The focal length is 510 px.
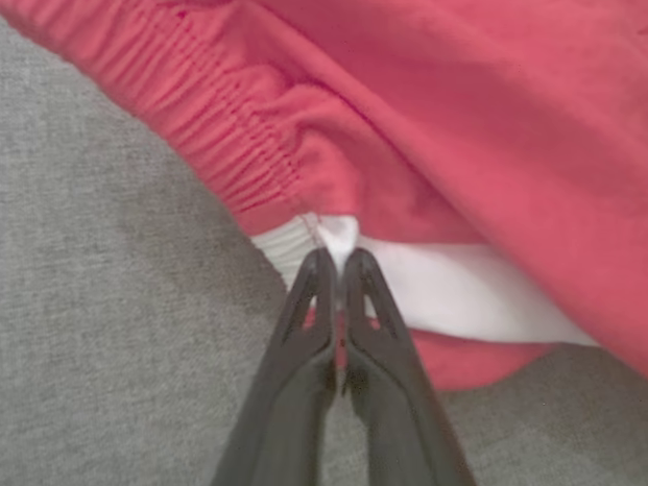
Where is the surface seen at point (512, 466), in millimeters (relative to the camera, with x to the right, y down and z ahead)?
(50, 59, 135)

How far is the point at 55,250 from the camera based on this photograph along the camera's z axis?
121mm

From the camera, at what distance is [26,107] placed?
13.3 cm

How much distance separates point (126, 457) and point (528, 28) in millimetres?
141

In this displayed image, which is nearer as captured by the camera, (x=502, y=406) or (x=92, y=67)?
(x=92, y=67)

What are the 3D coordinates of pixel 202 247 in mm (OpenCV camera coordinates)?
(-31, 1, 132)

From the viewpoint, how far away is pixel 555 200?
0.375 ft

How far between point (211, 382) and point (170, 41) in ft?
0.246

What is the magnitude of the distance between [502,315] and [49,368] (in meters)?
0.102

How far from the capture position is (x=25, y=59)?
5.47 inches

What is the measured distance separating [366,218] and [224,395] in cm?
5.2

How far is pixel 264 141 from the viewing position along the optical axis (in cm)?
10.4

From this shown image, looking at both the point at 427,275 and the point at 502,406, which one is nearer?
the point at 427,275

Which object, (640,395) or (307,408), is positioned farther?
(640,395)

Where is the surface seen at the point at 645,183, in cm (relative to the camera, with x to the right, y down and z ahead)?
(7.4, -1.4, 11.3)

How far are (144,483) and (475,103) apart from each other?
4.26 inches

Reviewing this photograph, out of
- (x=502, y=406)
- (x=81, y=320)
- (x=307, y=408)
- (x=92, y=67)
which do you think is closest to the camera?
(x=307, y=408)

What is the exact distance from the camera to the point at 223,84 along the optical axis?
101 millimetres

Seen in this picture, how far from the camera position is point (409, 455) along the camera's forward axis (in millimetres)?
64

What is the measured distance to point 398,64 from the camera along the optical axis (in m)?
0.108

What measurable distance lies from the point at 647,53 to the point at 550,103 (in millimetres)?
89

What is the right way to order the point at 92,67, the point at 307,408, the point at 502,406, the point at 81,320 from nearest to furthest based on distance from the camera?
the point at 307,408 < the point at 92,67 < the point at 81,320 < the point at 502,406

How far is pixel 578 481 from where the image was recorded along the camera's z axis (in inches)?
5.48
